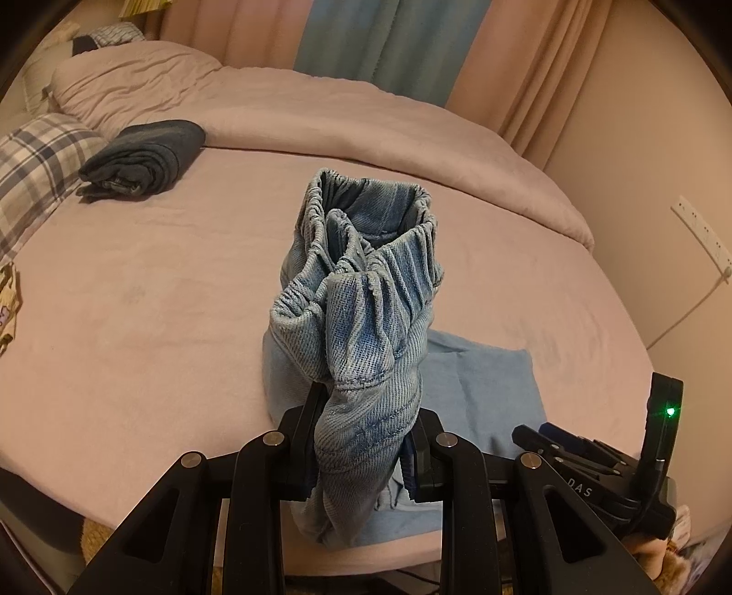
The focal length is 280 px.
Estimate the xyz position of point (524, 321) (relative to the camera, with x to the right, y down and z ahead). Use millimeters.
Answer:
(250, 15, 401)

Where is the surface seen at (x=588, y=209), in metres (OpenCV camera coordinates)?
(1.078, -0.501, 0.993)

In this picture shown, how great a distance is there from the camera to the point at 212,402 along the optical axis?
0.697 ft

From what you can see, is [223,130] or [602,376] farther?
[223,130]

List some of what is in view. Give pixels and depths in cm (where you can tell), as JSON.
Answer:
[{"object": "socket strip", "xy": [705, 238]}, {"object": "plaid pillow", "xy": [32, 165]}, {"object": "dark folded garment", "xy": [142, 160]}, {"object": "rolled pink duvet", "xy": [366, 124], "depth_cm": 57.8}]

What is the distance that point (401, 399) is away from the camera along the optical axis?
0.086 m

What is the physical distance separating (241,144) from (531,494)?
0.708 meters

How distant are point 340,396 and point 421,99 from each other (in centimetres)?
143.6

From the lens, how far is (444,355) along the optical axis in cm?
31.1

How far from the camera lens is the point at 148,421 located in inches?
7.03

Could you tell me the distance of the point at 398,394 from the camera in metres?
0.086

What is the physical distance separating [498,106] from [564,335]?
1256 mm

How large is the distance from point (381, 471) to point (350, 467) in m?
0.012

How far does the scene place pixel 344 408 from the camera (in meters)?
0.081

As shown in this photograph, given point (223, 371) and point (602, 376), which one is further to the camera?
point (602, 376)

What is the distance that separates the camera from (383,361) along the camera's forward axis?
8.2 centimetres

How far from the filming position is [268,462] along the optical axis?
6.9 cm

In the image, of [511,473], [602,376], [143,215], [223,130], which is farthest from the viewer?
[223,130]
